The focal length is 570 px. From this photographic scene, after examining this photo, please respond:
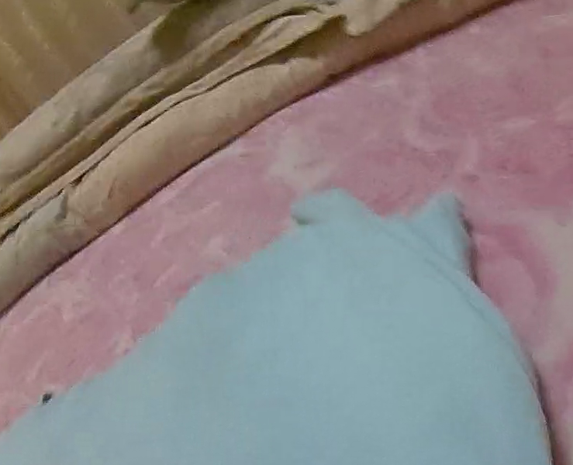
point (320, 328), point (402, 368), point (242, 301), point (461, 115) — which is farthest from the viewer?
point (461, 115)

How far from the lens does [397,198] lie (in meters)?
0.36

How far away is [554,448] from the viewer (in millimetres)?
161

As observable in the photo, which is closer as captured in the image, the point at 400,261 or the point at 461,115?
the point at 400,261

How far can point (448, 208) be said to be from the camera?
29.2 cm

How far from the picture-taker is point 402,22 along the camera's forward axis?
609 millimetres

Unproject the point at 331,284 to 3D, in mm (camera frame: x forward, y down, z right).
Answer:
(276, 25, 22)

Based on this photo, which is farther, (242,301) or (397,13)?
(397,13)

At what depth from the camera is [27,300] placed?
2.416ft

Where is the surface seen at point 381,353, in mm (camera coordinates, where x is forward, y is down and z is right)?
(221, 47, 37)

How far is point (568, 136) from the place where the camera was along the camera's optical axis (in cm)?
31.1

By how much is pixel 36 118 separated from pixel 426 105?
565 mm

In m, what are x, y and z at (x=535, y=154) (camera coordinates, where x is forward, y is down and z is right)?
(0.314, -0.050, 0.141)

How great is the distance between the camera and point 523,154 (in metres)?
0.32

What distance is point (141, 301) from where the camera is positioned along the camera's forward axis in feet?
1.60

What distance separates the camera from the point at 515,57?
46.2 cm

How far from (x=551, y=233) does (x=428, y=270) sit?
0.206 feet

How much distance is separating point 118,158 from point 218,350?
18.37 inches

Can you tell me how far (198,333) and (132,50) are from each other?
51.1 cm

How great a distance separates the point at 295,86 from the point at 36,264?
41.3 centimetres

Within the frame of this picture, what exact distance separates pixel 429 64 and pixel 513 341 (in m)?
0.42

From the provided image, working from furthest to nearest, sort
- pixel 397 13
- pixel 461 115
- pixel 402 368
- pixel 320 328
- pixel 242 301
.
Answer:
1. pixel 397 13
2. pixel 461 115
3. pixel 242 301
4. pixel 320 328
5. pixel 402 368
